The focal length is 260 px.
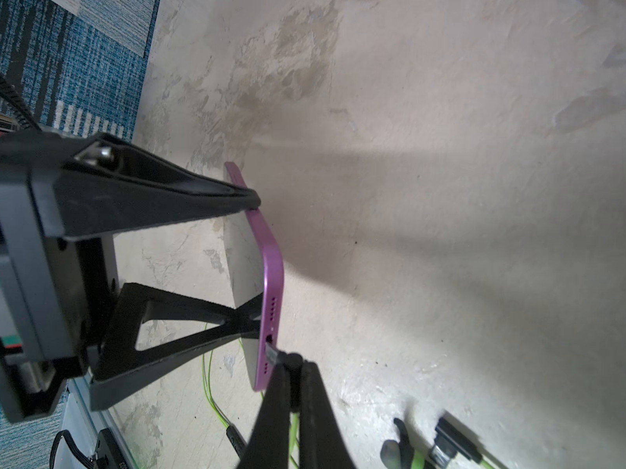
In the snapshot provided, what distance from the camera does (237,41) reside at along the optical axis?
0.297 m

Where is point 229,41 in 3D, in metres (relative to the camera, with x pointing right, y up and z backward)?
(-0.101, 0.216, -0.307)

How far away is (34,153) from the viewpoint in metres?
0.081

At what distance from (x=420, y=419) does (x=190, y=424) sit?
0.231 m

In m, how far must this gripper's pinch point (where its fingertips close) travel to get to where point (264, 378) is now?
0.031

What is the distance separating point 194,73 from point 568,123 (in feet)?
1.281

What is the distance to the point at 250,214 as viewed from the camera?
0.124 m

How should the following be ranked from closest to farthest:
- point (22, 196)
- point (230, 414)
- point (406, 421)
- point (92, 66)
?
1. point (22, 196)
2. point (406, 421)
3. point (230, 414)
4. point (92, 66)

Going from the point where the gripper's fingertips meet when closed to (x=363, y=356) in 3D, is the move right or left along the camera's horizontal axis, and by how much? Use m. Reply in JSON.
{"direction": "right", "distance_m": 0.038}

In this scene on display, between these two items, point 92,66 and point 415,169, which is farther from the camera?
point 92,66

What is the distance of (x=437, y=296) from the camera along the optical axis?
0.492 ft

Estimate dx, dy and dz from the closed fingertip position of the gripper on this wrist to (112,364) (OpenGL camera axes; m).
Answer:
(-0.083, -0.004, -0.016)

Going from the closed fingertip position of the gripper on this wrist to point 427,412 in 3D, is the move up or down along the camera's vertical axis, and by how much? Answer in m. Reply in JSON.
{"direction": "down", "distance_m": 0.039}

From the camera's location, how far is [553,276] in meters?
0.126

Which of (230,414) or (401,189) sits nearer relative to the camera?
(401,189)

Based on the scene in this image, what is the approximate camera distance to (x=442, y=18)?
0.549 feet

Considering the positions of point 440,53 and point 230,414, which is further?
point 230,414

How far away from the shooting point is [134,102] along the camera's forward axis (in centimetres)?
52.1

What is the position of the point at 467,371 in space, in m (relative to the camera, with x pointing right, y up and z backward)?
(0.077, -0.064, -0.139)

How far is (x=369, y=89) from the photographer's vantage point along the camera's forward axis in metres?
0.190

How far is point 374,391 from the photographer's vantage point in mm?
163

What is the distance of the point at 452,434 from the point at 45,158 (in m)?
0.200

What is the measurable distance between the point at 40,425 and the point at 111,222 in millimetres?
701

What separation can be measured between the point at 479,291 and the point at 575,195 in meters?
0.055

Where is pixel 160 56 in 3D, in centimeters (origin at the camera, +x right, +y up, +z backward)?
(-26.1, 28.5, -43.0)

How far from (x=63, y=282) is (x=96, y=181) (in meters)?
0.038

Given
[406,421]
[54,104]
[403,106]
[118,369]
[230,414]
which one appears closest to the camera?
[118,369]
